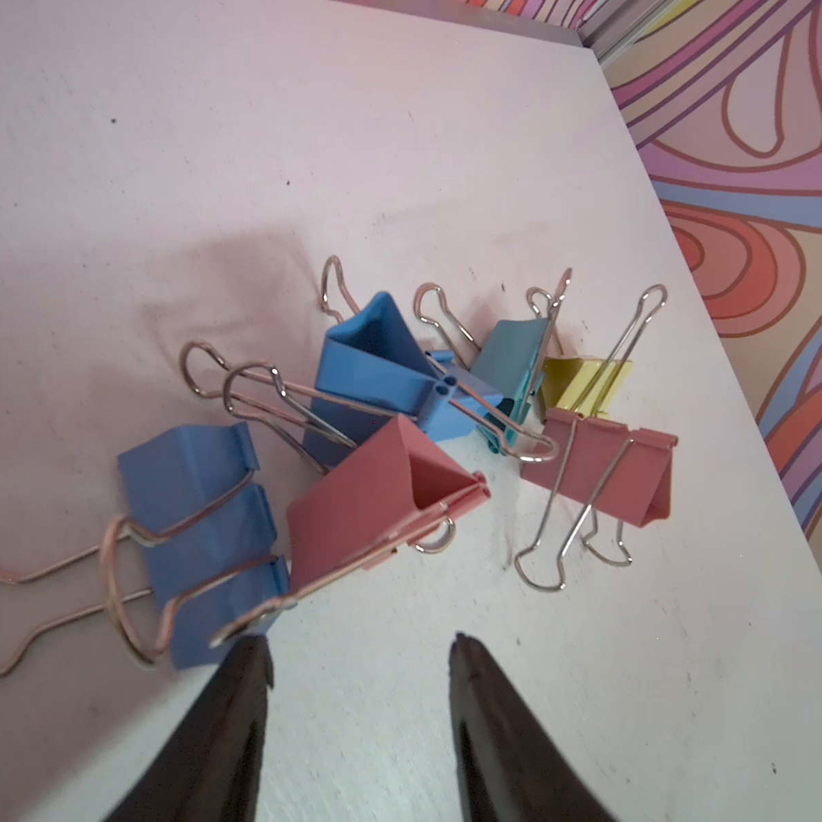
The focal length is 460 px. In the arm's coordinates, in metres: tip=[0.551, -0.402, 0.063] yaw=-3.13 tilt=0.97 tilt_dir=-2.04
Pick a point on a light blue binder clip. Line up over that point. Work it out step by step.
Light blue binder clip: at (511, 357)
Spot straight below the gripper: (268, 643)
Offset right in the image ≈ 0.091 m
Offset up in the image ≈ 0.097 m
Image right, in the arm's axes = (cos(yaw), sin(yaw)) = (cos(-3.13), sin(-3.13)) = (-1.000, -0.012)
Image up, in the arm's axes = (-sin(yaw), cos(yaw)) = (0.012, -1.000)
Move = offset right * image right + offset up * image up = 0.091 * (-1.000, -0.012) + 0.097 * (0.012, -1.000) = (-0.090, -0.098) m
New position = tip + move = (0.551, -0.402) + (-0.090, -0.098) = (0.461, -0.500) m
Length of the move = sqrt((-0.090)^2 + (-0.098)^2) = 0.133 m
Lined up already (within 0.02 m)? 0.133 >= 0.02, so no
